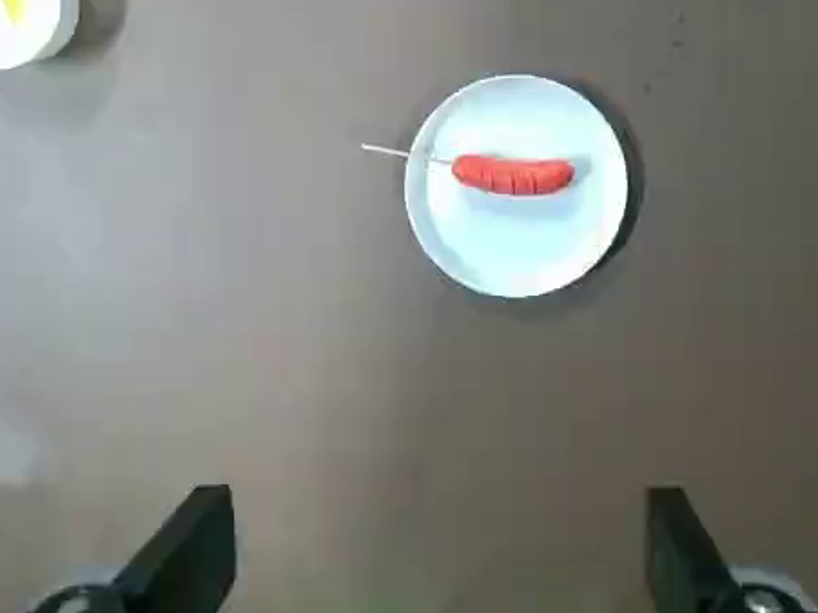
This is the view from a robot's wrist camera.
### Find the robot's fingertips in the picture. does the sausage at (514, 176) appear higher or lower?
Higher.

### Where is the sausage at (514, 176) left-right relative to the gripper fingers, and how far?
Right: 3.2 centimeters.

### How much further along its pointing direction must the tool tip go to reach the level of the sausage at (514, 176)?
42.4 centimeters.

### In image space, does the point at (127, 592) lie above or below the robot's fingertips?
Below.

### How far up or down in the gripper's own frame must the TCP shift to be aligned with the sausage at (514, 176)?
Up: 6.4 centimeters.

